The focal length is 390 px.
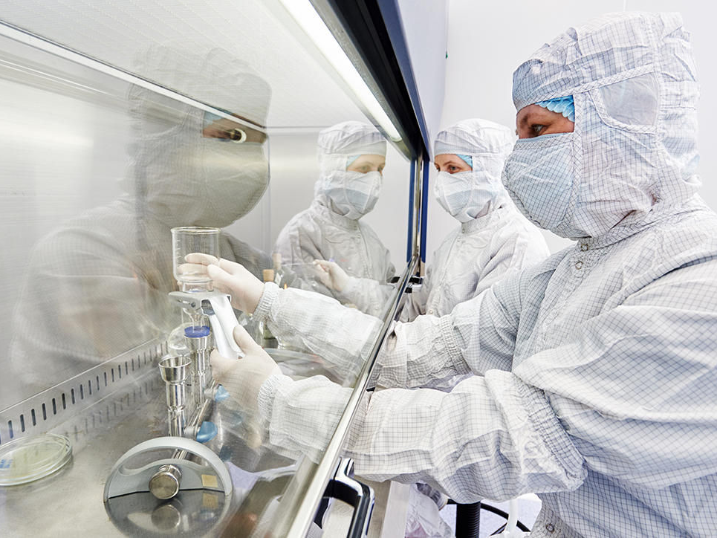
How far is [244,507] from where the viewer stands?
407 mm

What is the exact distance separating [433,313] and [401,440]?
1178mm

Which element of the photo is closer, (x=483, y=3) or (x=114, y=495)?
(x=114, y=495)

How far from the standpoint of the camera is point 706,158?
233 cm

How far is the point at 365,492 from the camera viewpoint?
1.59ft

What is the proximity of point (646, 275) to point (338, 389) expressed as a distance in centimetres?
53

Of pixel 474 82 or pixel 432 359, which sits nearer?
pixel 432 359

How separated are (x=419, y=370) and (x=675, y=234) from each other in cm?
63

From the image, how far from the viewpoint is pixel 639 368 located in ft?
1.76

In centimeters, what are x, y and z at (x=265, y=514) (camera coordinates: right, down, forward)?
(-9, 25, 40)

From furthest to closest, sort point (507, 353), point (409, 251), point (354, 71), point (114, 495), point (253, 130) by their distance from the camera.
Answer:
point (409, 251) > point (507, 353) > point (354, 71) > point (253, 130) > point (114, 495)

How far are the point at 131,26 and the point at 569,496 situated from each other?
89 cm

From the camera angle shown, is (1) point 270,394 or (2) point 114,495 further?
(1) point 270,394

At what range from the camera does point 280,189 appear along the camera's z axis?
1.79 feet

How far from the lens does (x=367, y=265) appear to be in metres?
1.12

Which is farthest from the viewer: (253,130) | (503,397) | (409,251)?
(409,251)

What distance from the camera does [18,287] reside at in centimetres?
41

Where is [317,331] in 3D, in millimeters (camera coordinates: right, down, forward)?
(-83, 129, 815)

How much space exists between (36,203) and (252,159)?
224 millimetres

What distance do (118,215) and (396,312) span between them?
1.01 m

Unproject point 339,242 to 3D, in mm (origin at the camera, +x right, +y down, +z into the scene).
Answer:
(-43, -60, 901)

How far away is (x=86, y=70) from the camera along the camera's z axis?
0.40 metres

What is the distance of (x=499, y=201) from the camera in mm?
1816
